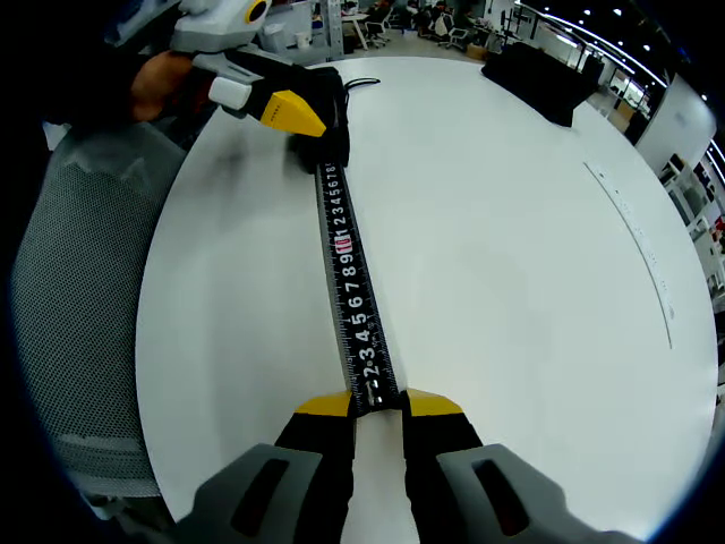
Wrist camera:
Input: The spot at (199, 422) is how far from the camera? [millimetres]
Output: 114 mm
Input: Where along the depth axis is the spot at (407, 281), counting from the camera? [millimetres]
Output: 152 mm
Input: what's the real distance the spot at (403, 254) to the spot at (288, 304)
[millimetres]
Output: 83 mm
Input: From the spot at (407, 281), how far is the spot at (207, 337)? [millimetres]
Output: 146 mm
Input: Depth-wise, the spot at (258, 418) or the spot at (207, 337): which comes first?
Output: The spot at (258, 418)
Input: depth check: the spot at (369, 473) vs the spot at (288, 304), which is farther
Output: The spot at (288, 304)
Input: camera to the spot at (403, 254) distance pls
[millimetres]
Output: 160 mm
